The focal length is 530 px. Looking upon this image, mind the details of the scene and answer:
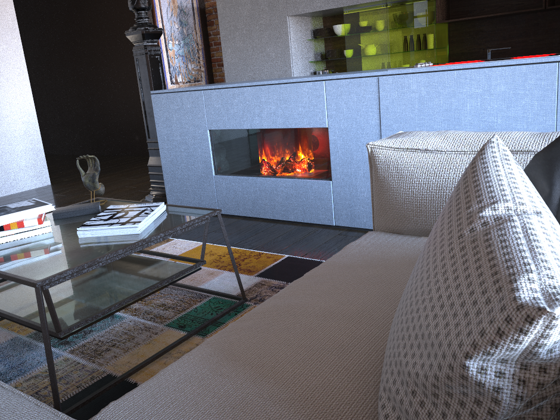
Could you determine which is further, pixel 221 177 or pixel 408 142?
pixel 221 177

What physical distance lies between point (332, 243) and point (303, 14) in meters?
3.41

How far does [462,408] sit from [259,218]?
2.79 metres

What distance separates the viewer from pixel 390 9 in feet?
16.9

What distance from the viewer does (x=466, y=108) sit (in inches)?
95.1

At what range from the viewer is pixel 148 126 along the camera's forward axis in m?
3.94

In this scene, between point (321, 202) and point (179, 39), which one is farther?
point (179, 39)

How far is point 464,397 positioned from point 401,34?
507 centimetres

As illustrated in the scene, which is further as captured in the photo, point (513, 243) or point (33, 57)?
point (33, 57)

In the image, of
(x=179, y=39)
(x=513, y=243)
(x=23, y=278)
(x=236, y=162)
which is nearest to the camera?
(x=513, y=243)

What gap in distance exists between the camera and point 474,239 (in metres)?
0.63

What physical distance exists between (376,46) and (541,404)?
5.18 m

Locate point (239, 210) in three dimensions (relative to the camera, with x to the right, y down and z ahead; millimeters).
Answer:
(-262, 0, 3388)

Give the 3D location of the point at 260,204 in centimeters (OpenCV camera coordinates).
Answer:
(-12, -3, 327)

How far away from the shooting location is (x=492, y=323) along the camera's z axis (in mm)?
484

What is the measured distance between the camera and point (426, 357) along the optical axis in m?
0.60

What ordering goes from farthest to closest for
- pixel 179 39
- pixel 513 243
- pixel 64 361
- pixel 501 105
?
pixel 179 39 > pixel 501 105 > pixel 64 361 > pixel 513 243

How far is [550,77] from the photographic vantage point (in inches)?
86.2

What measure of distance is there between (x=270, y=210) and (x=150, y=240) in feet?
5.12

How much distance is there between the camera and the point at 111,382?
1595mm

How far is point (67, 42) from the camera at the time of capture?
22.8 ft

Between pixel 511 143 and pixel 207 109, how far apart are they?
7.24ft

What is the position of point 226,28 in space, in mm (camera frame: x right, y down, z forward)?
(-599, -2033, 5908)
